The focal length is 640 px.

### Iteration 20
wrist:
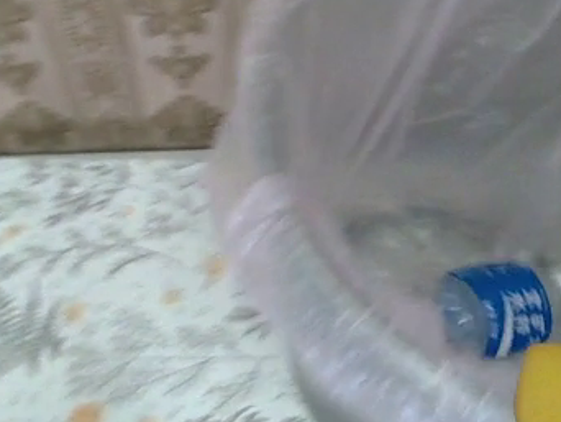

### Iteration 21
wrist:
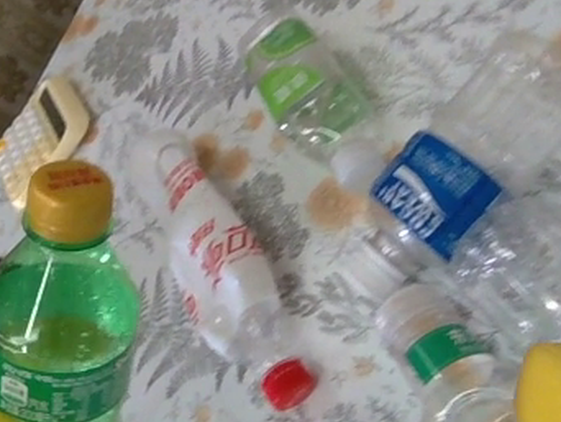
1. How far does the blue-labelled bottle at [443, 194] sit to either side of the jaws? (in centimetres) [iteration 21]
right: 12.7
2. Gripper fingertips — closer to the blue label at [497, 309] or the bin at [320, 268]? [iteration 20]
bin
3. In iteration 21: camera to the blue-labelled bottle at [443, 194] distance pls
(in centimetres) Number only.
32.3
